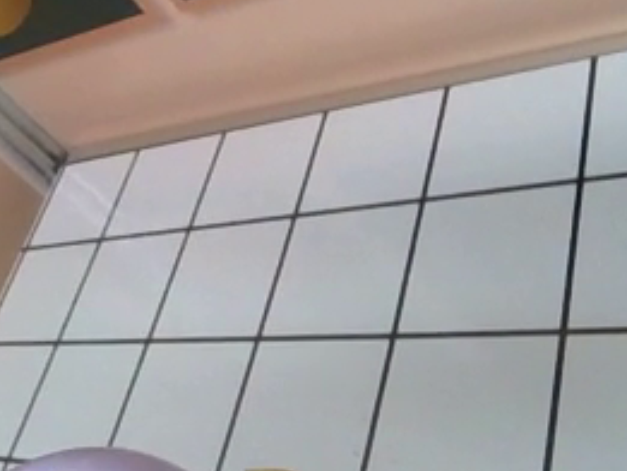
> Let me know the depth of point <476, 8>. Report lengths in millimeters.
The depth is 668 millimeters.
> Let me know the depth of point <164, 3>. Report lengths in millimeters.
The depth is 738 millimeters.
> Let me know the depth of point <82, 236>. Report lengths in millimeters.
The depth is 816 millimeters.
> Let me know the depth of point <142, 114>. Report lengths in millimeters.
The depth is 864 millimeters.
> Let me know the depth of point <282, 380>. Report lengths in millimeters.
The depth is 611 millimeters.
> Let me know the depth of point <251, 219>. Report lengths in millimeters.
The depth is 717 millimeters.
